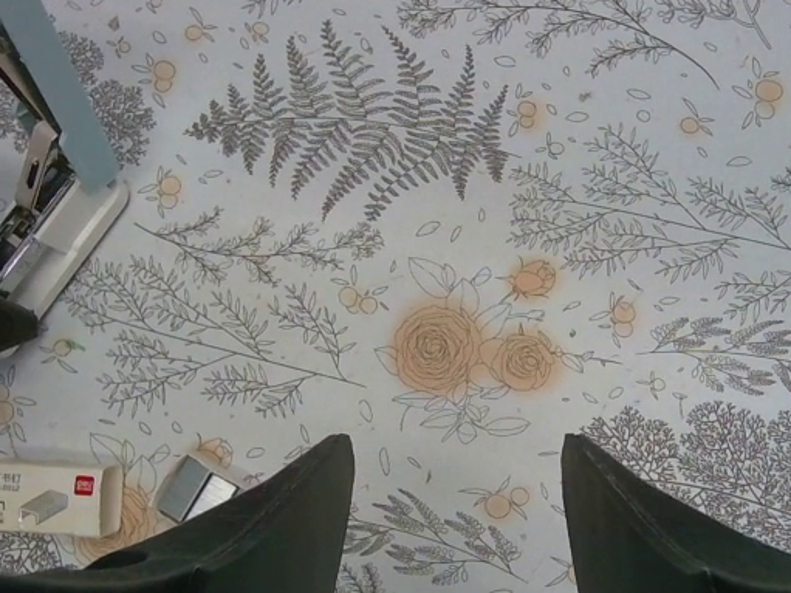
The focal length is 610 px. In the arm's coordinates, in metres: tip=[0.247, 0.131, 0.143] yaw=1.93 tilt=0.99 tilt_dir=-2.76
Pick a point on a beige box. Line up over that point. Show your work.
Beige box: at (25, 496)
Where the gripper would land: (471, 446)
Error right in the picture ≈ -0.196 m
Error up in the picture ≈ -0.022 m
Picture right, in the arm's axes = (cos(yaw), sin(yaw)) = (cos(1.93), sin(1.93)) = (-0.352, 0.936)
Picture up, in the arm's axes = (-sin(yaw), cos(yaw)) = (-0.936, -0.352)
Move = error right × picture right + error up × picture up = -0.196 × (-0.352, 0.936) + (-0.022) × (-0.936, -0.352) = (0.090, -0.176) m
New position = tip + move = (0.247, 0.131) + (0.090, -0.176) = (0.337, -0.045) m
Length of the move = √(0.090² + (-0.176)²) = 0.198 m
Already lined up (within 0.02 m)? 0.198 ≥ 0.02, so no
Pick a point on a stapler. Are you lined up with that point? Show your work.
Stapler: at (70, 194)
Where the gripper would land: (471, 446)
Error right in the picture ≈ -0.177 m
Error up in the picture ≈ 0.110 m
Picture right, in the arm's axes = (cos(yaw), sin(yaw)) = (cos(1.93), sin(1.93)) = (-0.352, 0.936)
Picture up, in the arm's axes = (-sin(yaw), cos(yaw)) = (-0.936, -0.352)
Move = error right × picture right + error up × picture up = -0.177 × (-0.352, 0.936) + 0.110 × (-0.936, -0.352) = (-0.041, -0.204) m
New position = tip + move = (0.247, 0.131) + (-0.041, -0.204) = (0.206, -0.073) m
Length of the move = √((-0.041)² + (-0.204)²) = 0.208 m
Lined up (within 0.02 m)? 0.208 ≥ 0.02, so no
